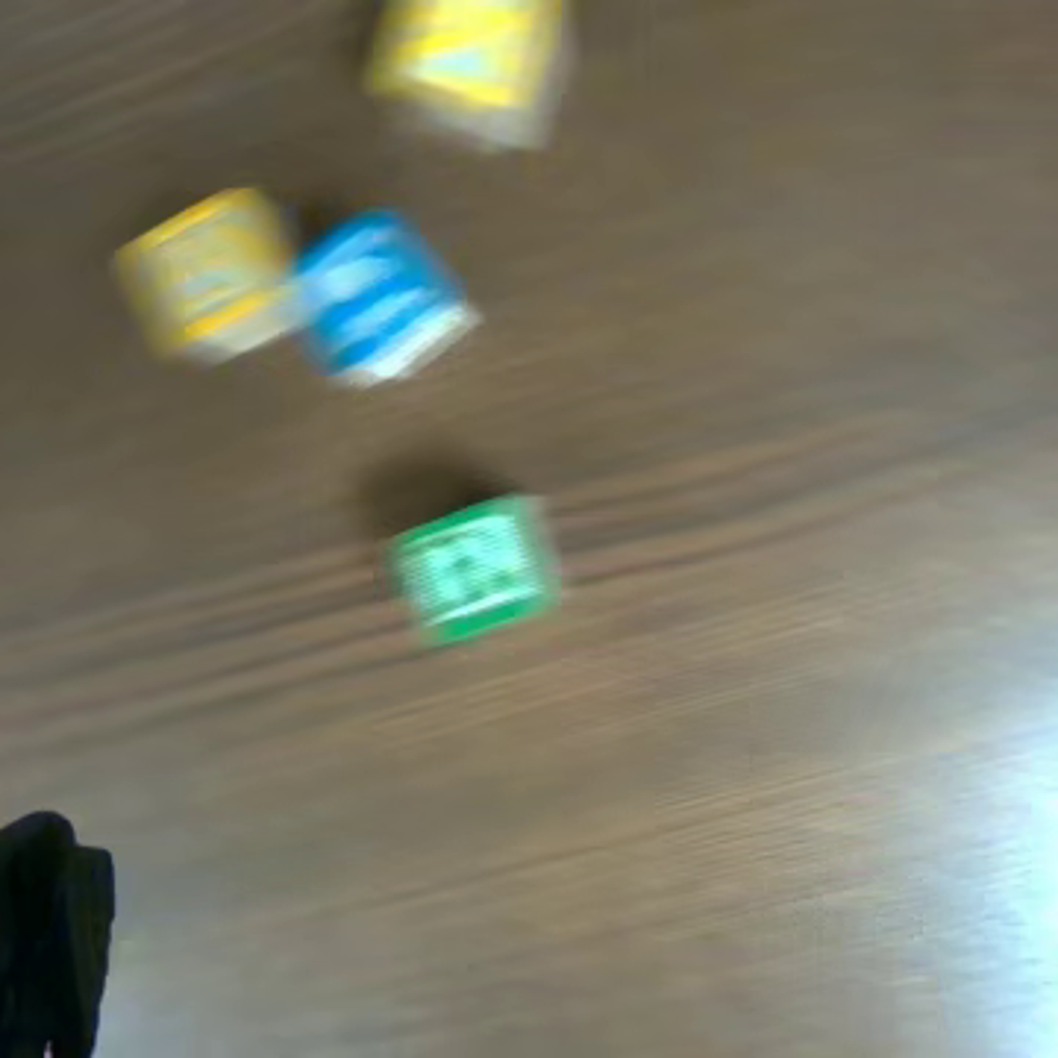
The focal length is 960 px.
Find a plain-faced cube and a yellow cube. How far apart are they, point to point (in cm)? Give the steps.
Plain-faced cube: pixel (474, 559), depth ≈ 24.2 cm
Yellow cube: pixel (204, 268), depth ≈ 24.5 cm
Difference across the image ≈ 10.2 cm
Depth difference = 24.5 - 24.2 = 0.3 cm
Distance = sqrt(difference across the image^2 + depth difference^2) = sqrt(10.2^2 + 0.3^2) = 10.2 cm
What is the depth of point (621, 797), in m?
0.274
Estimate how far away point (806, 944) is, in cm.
27.1
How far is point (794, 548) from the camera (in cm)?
26.5
